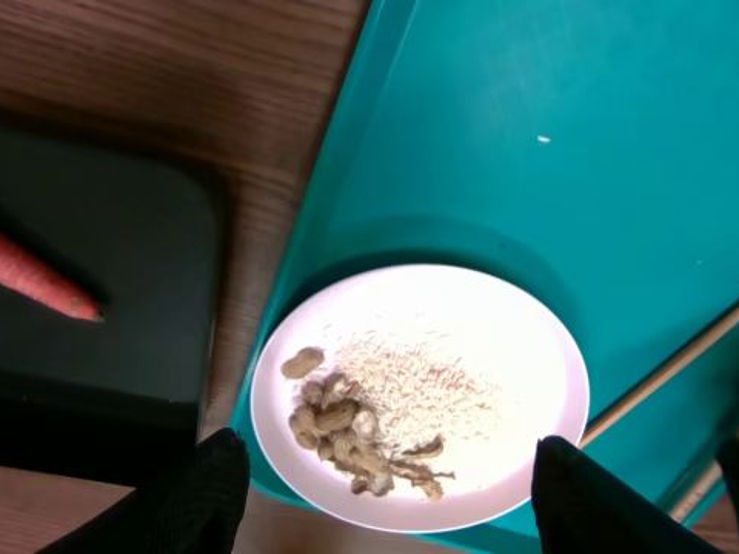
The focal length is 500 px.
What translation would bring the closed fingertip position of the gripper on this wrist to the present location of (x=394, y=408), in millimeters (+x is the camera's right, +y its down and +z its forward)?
(11, 40, 184)

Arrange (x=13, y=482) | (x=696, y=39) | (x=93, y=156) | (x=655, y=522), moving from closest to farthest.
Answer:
1. (x=655, y=522)
2. (x=696, y=39)
3. (x=93, y=156)
4. (x=13, y=482)

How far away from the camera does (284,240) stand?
10.25 inches

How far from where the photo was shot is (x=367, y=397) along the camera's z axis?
28.2 cm

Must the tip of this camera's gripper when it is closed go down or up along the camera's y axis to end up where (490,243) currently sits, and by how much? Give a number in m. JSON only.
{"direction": "up", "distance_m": 0.051}

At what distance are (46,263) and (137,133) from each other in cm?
8.8

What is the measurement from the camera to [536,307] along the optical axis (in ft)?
0.813

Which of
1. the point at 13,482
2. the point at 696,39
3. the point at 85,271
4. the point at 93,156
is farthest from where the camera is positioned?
the point at 13,482

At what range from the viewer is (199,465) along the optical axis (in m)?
0.077

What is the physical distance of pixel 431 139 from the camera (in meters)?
0.232

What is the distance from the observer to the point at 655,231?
24.6 cm

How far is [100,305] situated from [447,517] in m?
0.241

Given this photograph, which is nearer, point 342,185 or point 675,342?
point 342,185

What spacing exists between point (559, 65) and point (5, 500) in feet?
1.418

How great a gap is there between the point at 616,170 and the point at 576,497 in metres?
0.201

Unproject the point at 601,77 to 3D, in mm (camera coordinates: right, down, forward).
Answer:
(103, -89, 217)

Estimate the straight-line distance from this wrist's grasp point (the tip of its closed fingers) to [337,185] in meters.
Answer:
0.168

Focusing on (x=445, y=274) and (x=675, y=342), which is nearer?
(x=445, y=274)

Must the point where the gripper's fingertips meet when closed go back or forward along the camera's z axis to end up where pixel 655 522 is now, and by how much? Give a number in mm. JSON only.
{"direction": "back", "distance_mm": 35}

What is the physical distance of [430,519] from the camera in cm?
31.4

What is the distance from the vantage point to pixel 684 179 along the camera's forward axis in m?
0.234

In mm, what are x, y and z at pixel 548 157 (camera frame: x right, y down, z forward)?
(85, -56, 233)

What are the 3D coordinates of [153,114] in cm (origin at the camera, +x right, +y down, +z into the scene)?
(-10.0, -7.5, 23.6)

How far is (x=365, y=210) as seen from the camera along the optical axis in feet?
0.811

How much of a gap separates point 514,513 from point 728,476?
132 mm

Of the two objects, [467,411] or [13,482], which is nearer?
[467,411]

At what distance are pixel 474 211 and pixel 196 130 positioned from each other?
0.454ft
